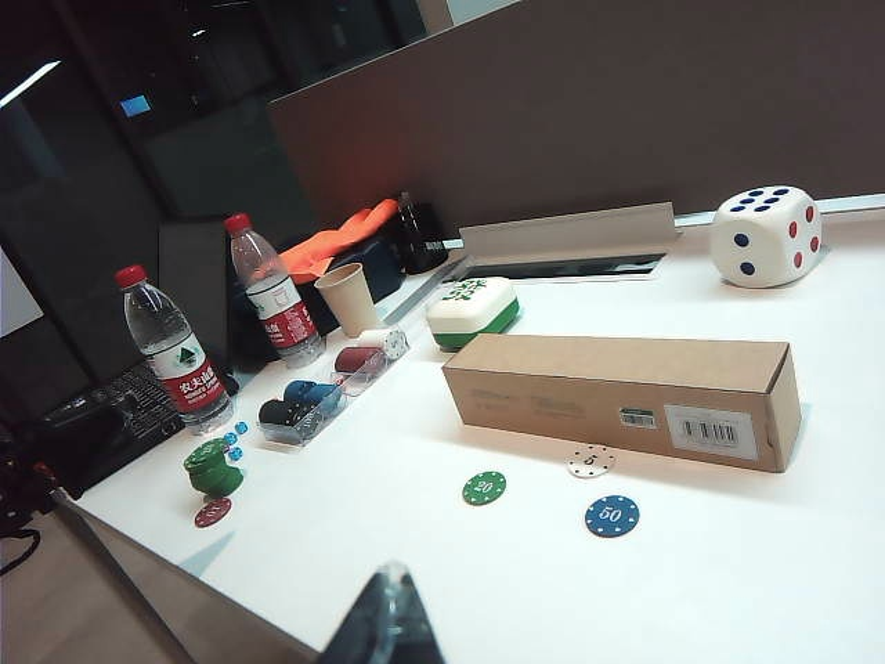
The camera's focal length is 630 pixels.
Input: As the camera sees it, are both 'the gripper isn't right of the blue chip at (613, 515)' and 'the blue chip at (613, 515) isn't left of the gripper' true?
Output: Yes
Input: To bring the blue chip at (613, 515) to the middle of the view, should the image content be dragged left or right?
Output: Left
